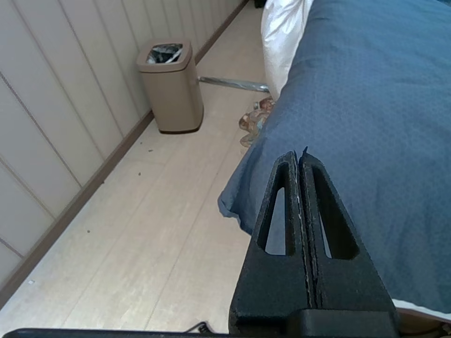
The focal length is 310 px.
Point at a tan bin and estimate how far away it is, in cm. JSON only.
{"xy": [170, 81], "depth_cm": 91.8}
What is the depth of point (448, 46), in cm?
40.1
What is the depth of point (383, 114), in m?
0.315
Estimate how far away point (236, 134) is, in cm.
102.1
